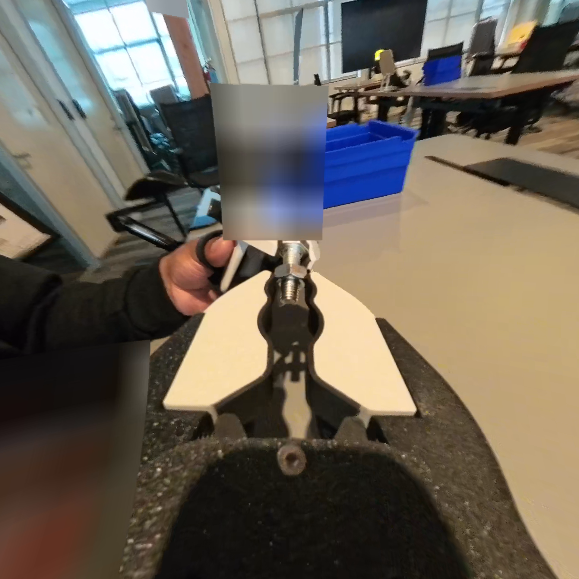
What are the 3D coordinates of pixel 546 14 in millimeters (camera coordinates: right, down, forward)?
(4419, -4725, 4171)

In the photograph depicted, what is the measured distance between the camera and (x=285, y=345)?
0.249 meters

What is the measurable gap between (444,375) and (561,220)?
12.15 inches

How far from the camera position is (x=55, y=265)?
7.033ft

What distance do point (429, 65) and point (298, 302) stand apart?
3.659m

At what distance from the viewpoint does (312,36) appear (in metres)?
4.789

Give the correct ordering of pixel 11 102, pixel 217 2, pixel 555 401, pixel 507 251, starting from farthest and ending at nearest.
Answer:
pixel 217 2
pixel 11 102
pixel 507 251
pixel 555 401

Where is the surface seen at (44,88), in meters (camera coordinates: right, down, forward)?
(-2.183, -1.790, 2.167)

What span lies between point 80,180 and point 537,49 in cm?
430.6

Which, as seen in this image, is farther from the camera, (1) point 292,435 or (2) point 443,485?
(1) point 292,435

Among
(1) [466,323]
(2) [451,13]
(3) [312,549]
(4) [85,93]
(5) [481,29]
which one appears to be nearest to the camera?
(3) [312,549]

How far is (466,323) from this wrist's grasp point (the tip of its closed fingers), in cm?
19.4

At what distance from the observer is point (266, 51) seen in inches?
194.78

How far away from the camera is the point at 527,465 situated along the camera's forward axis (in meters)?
0.148

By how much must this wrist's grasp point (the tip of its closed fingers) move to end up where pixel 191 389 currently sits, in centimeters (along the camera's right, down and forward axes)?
(-2.6, 3.8, -7.8)

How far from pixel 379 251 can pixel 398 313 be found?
0.117 metres

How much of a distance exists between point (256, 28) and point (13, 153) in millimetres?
5262

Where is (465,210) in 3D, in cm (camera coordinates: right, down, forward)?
(27.7, -12.4, 38.4)

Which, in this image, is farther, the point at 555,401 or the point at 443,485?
the point at 555,401

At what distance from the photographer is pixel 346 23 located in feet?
12.777

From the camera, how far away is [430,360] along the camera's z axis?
209 millimetres

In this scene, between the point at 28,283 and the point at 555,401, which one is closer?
the point at 555,401

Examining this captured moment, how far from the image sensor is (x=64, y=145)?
2.273 meters

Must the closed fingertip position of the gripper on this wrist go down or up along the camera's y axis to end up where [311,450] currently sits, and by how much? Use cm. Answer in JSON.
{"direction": "down", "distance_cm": 4.4}

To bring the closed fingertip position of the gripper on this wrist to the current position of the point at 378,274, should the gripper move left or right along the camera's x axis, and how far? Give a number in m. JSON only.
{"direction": "right", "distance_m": 0.113}

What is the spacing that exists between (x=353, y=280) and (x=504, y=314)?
149 mm

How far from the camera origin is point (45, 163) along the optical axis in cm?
202.8
